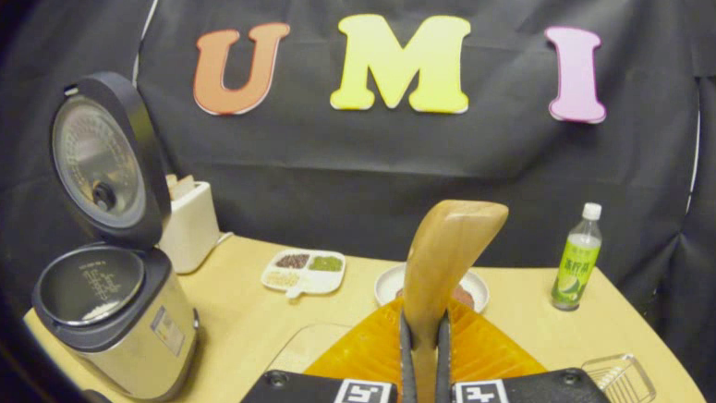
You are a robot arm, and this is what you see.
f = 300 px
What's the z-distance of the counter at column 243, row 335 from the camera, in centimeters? 39.9
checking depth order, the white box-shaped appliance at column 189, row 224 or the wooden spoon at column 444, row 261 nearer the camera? wooden spoon
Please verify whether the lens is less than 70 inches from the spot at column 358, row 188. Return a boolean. true
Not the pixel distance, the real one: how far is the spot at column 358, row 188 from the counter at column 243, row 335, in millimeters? 518
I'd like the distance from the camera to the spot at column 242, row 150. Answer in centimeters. 77.8
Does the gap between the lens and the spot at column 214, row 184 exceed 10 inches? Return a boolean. true
